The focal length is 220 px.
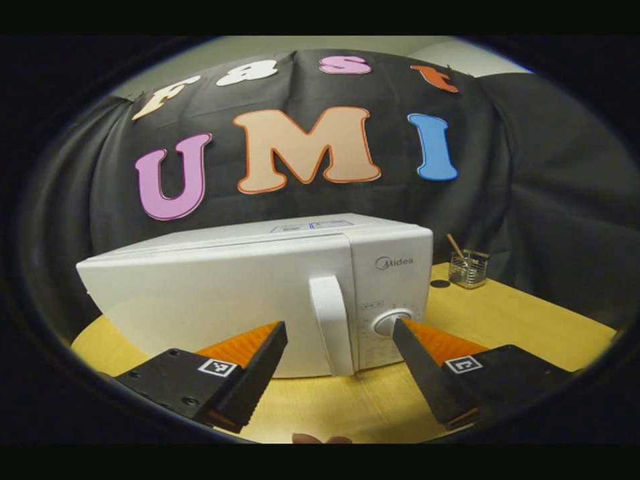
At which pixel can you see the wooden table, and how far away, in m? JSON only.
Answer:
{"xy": [511, 321], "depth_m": 0.241}

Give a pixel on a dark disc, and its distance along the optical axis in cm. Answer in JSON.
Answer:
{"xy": [440, 283], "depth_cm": 48.2}

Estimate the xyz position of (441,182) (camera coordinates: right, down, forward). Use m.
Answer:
(0.351, -0.195, 0.528)

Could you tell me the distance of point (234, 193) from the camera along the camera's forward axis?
485 millimetres

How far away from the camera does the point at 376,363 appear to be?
21.5 centimetres

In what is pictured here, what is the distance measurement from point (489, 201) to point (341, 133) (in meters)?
0.554

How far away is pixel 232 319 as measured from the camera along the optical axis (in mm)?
178

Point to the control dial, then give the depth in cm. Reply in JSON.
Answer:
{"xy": [389, 323], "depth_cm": 18.8}

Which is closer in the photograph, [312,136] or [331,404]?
[331,404]

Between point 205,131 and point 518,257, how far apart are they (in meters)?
1.198

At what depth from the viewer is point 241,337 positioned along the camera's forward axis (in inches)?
4.39

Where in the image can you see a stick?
[454, 245]

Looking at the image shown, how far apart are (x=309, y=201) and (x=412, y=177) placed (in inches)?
11.32

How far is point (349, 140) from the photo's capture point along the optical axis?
1.570 ft

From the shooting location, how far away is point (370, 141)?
483mm

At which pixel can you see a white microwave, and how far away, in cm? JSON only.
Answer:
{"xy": [258, 294], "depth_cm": 17.3}

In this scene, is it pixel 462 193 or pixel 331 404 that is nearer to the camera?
pixel 331 404

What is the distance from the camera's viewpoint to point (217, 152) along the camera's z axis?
0.452 meters

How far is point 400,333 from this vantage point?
13.0 cm

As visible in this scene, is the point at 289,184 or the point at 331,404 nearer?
the point at 331,404

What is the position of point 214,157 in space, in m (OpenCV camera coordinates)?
(-0.272, -0.235, 0.455)

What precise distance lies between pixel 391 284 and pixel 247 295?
0.420 ft
